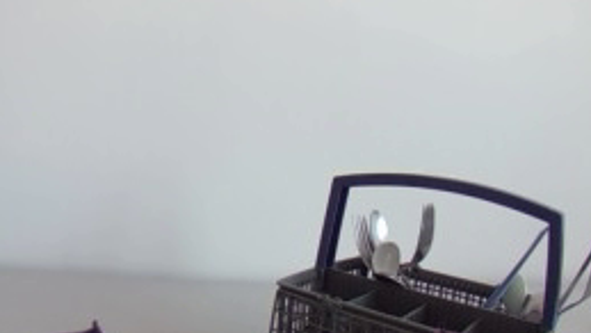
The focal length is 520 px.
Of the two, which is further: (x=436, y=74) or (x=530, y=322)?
(x=436, y=74)

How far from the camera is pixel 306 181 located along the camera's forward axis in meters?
0.813

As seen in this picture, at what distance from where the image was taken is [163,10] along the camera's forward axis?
752 millimetres

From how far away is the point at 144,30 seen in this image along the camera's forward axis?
0.750 m

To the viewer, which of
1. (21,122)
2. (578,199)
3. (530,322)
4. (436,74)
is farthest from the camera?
(578,199)

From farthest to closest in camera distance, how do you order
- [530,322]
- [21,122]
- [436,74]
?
1. [436,74]
2. [21,122]
3. [530,322]

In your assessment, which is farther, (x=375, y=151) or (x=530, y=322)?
(x=375, y=151)

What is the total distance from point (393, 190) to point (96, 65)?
1.680 ft

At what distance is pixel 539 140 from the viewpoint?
2.894 feet

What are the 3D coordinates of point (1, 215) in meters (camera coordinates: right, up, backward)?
(-0.470, -0.071, -0.731)

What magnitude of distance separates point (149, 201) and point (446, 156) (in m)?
0.491

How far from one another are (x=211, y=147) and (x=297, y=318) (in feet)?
1.385

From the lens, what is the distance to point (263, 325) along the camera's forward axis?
0.622 m

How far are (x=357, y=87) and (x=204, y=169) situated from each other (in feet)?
0.895

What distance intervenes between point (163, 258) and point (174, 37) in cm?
34.4

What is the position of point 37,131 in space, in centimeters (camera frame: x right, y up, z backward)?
(-39.8, 6.1, -73.2)

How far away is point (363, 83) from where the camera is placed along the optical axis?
0.816 meters

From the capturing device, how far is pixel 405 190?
2.768ft

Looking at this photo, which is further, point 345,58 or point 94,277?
point 345,58

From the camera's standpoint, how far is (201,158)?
782 mm

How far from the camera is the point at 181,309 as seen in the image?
654mm

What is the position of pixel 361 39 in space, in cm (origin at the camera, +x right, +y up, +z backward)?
(10.7, 20.4, -81.0)

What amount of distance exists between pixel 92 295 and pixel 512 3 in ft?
2.777
